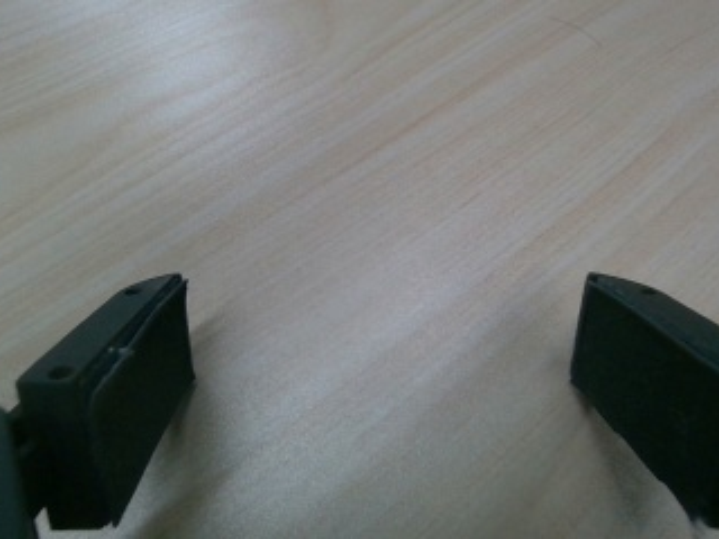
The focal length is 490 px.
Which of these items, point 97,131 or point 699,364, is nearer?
point 699,364

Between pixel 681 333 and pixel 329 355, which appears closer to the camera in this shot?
pixel 681 333

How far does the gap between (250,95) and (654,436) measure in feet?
0.414

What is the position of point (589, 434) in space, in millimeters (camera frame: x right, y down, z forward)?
(46, 33, 99)

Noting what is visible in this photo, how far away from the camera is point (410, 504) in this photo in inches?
3.57

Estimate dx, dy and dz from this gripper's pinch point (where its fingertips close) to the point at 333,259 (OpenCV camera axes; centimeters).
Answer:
(-1.0, -1.0, 0.2)

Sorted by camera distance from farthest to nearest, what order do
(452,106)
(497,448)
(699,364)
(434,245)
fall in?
(452,106), (434,245), (497,448), (699,364)

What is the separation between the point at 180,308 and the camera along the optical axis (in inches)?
3.35

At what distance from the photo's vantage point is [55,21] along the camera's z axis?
0.506 ft

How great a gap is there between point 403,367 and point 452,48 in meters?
0.105

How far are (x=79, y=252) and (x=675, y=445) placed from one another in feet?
0.409

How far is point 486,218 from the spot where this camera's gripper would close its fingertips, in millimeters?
35

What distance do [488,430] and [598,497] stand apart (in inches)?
0.90

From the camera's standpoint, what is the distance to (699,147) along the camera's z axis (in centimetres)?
13.8

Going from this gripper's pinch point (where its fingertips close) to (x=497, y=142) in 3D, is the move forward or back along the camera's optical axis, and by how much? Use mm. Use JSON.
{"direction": "forward", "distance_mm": 21}

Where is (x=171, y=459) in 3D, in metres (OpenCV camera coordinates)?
(-0.037, 0.038, 0.094)

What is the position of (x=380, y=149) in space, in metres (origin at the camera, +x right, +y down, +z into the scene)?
(0.006, -0.033, 0.133)

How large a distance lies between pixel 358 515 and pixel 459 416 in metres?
0.027

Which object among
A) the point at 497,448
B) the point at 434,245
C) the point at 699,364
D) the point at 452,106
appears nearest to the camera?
the point at 699,364

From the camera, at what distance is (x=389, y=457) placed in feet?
0.312

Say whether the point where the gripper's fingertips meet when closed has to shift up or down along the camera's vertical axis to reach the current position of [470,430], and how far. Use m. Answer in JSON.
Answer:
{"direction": "down", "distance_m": 0.024}

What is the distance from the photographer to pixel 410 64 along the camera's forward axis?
149 millimetres

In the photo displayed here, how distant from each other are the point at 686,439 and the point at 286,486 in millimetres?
66

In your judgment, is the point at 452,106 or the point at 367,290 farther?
the point at 452,106

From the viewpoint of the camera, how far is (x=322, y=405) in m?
0.100

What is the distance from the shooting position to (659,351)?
0.071 metres

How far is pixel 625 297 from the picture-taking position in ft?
0.260
